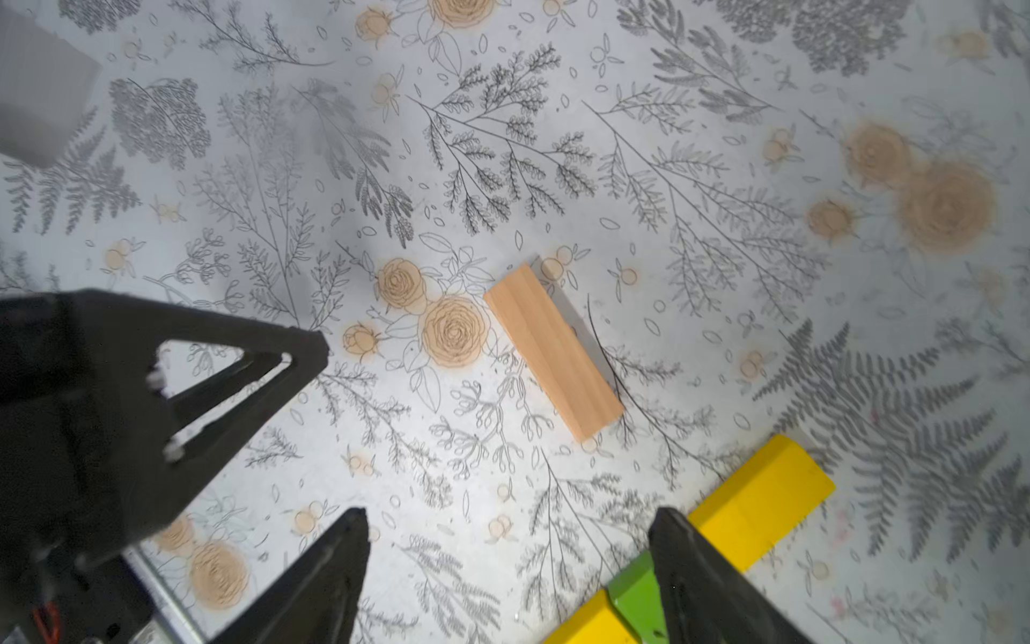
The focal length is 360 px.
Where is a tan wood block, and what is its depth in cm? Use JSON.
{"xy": [566, 374], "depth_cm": 18.9}
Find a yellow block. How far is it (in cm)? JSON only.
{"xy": [778, 488], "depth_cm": 17.9}
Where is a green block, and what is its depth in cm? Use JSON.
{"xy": [634, 595], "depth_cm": 18.6}
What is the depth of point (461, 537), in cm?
20.7
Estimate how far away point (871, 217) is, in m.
0.189
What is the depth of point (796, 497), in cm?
17.8
